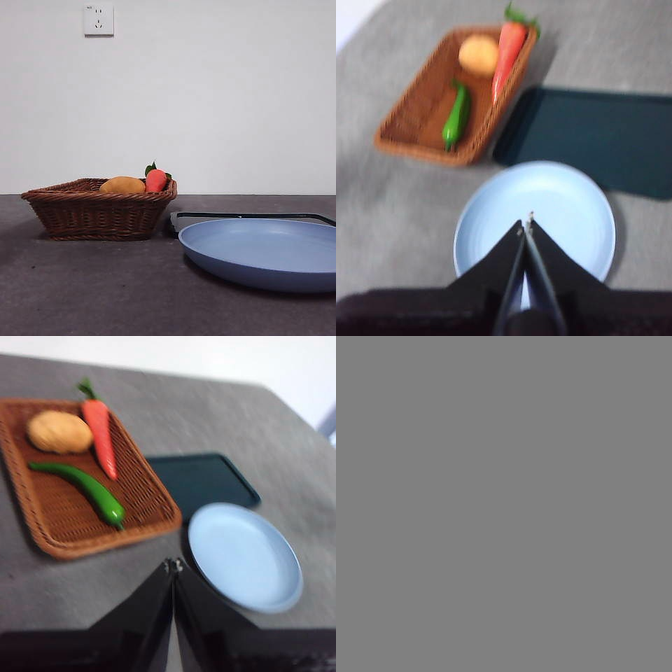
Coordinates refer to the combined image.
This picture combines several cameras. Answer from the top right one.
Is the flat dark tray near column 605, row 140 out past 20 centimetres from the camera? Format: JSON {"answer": true}
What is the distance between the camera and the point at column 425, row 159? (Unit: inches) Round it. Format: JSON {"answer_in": 18}
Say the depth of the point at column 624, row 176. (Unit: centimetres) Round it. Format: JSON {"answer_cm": 39}
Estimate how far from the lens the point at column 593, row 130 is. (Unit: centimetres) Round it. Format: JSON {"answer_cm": 44}
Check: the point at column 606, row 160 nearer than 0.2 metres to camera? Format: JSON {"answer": false}
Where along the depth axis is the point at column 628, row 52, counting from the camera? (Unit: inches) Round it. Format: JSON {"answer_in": 20}
